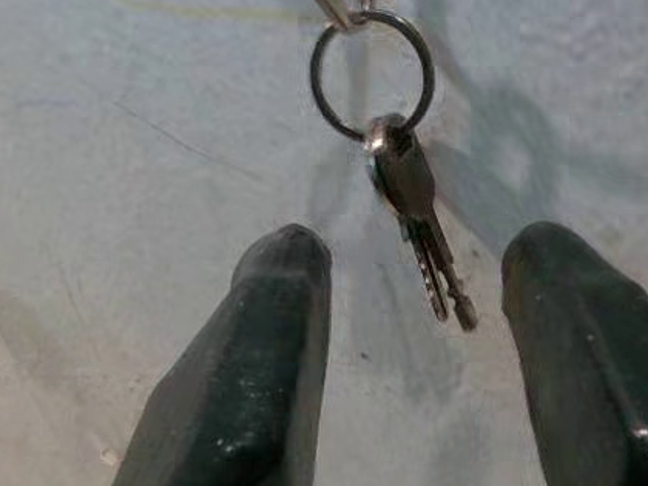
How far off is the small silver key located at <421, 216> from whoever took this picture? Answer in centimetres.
Estimated at 13.8 cm.
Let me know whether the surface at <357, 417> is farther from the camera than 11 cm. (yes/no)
yes
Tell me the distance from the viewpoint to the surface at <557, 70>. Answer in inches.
That's 4.4 in.
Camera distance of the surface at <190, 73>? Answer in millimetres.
It's about 169 mm away.
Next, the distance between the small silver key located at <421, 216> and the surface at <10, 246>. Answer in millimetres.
219 mm or so.
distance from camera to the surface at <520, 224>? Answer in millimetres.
Somewhere near 129 mm.
